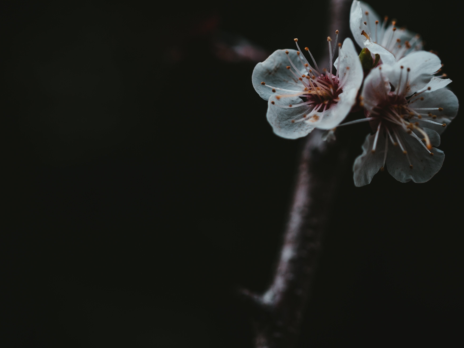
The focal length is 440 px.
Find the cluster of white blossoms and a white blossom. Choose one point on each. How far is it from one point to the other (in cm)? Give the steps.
Cluster of white blossoms: pixel (380, 95), depth ~ 8.1 cm
White blossom: pixel (405, 119), depth ~ 8.3 cm
Difference across the image ~ 0.7 cm
Depth difference = 8.3 - 8.1 = 0.2 cm
Distance = sqrt(difference across the image**2 + depth difference**2) = sqrt(0.7**2 + 0.2**2) = 0.7 cm
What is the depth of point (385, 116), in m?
0.083
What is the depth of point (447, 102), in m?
0.085
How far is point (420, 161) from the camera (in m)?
0.084
